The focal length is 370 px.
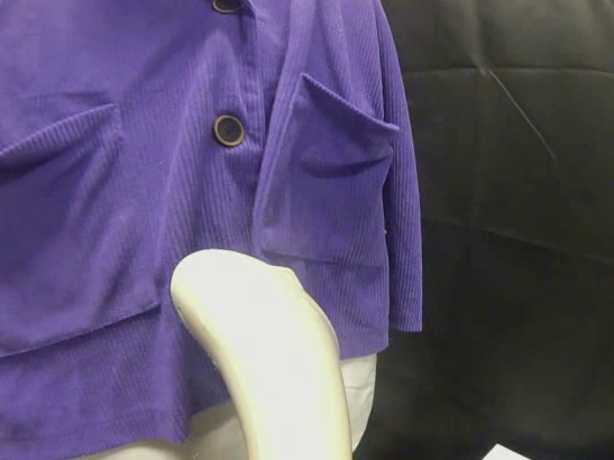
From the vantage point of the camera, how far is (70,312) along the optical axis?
0.477 ft

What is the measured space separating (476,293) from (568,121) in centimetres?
39.8

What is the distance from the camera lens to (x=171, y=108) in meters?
0.167

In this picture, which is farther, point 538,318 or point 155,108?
point 538,318

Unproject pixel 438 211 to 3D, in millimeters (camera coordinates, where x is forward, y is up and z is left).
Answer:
(672, 49, -247)

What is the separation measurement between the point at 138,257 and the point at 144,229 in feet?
0.050

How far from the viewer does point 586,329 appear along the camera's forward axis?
1.488ft

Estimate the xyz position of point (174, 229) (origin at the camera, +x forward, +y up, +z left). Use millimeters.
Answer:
(162, 2, 60)

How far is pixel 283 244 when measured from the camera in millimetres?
199

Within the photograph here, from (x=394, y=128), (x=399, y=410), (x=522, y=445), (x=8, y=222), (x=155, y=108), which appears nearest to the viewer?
(x=8, y=222)

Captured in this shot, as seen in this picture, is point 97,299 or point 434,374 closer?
point 97,299

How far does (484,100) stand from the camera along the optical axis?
0.588 metres

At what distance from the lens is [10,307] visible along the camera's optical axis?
13.0 centimetres

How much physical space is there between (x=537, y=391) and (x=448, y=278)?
0.970ft

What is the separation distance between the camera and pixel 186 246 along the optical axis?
165mm

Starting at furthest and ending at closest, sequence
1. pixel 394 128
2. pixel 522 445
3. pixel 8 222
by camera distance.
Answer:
1. pixel 522 445
2. pixel 394 128
3. pixel 8 222

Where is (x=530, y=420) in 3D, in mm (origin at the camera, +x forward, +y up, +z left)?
(498, -371, -423)

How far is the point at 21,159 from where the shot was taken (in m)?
0.129

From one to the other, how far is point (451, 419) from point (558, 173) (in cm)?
58.1

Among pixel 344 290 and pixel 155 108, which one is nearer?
pixel 155 108

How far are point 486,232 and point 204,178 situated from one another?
0.558 meters

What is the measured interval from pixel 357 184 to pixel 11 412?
25.0 cm

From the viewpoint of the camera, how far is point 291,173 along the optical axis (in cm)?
20.0
